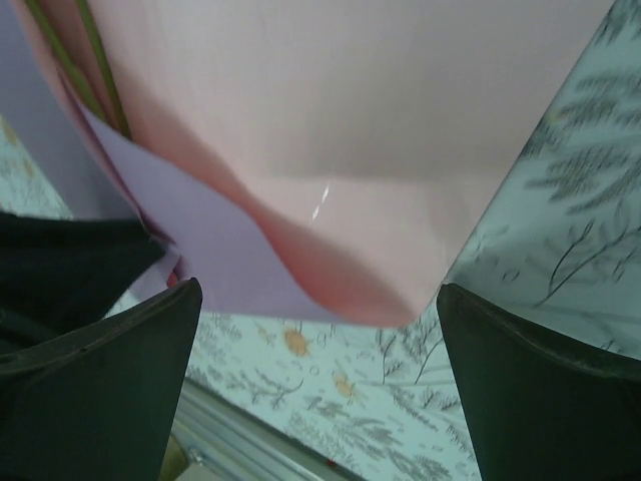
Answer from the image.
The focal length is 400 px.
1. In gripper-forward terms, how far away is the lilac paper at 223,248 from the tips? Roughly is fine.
Around 0.07 meters.
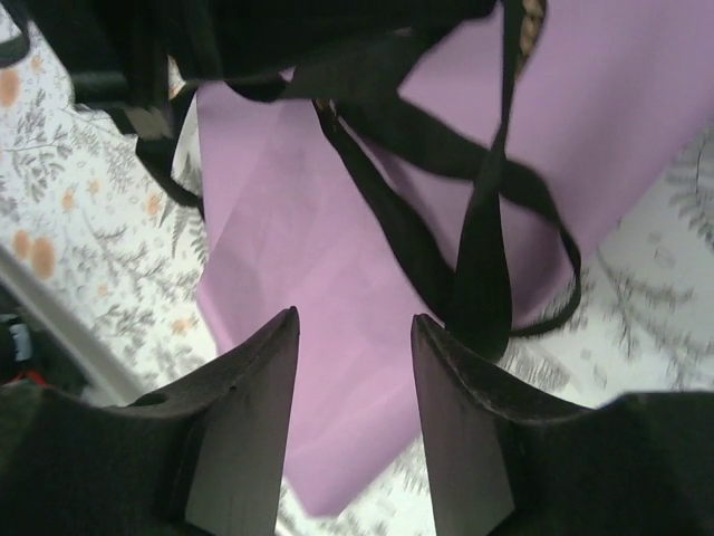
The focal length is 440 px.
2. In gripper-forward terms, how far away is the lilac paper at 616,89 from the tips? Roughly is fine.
Around 0.08 meters.
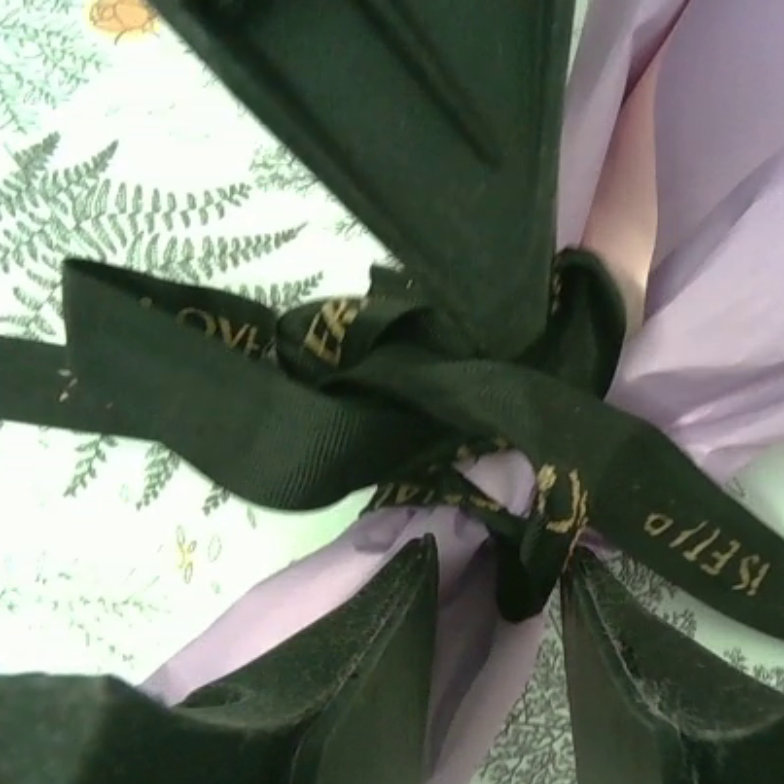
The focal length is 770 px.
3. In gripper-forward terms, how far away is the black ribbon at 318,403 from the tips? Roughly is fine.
Around 0.02 meters.
